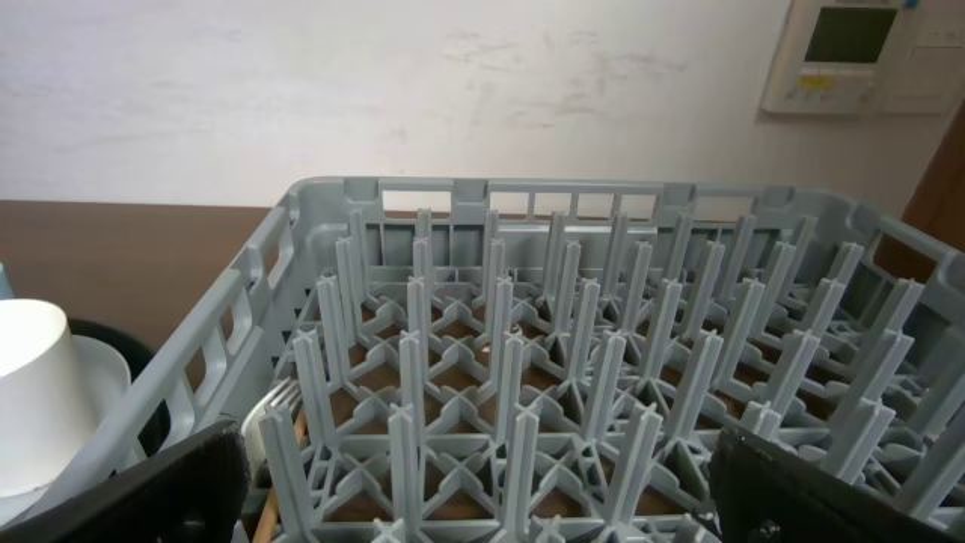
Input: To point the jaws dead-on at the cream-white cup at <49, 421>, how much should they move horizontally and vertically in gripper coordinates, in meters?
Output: Go 0.225 meters left and 0.106 meters down.
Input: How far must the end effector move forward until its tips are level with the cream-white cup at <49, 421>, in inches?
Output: I'd say 4.9 inches.
